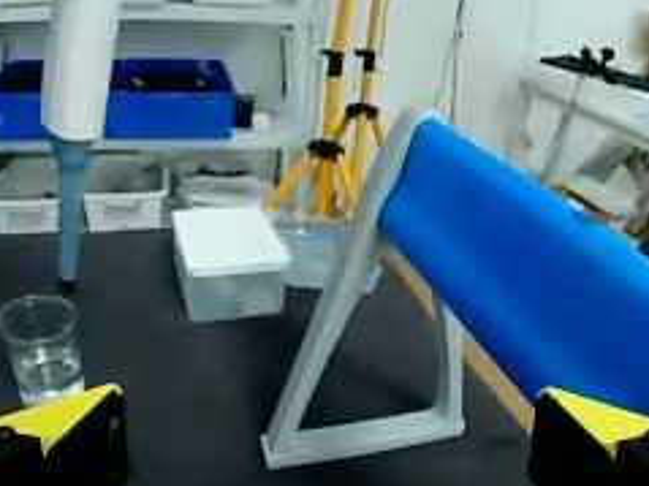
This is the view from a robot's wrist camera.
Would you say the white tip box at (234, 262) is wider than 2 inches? Yes
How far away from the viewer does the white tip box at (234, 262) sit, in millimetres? 554 millimetres
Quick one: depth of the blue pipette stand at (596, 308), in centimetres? 18.1 centimetres
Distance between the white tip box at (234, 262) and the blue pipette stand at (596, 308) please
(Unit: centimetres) 41.9 centimetres
